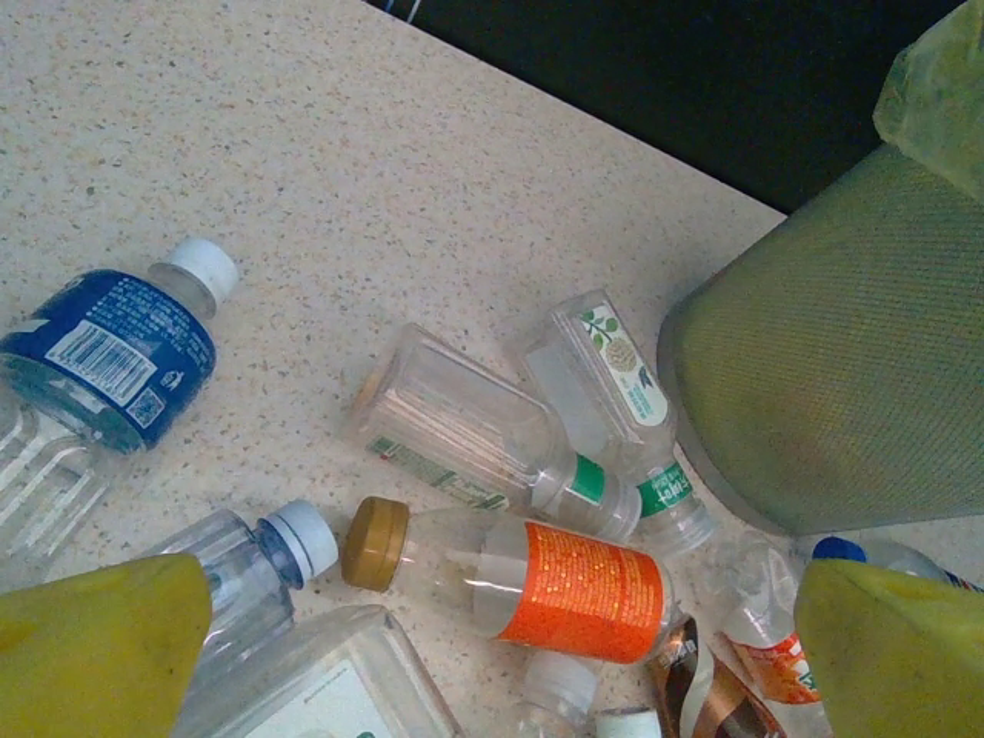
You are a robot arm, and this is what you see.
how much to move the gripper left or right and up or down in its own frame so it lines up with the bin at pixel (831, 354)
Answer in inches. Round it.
7 right, then 3 down
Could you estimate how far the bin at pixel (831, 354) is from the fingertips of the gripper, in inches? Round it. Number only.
12
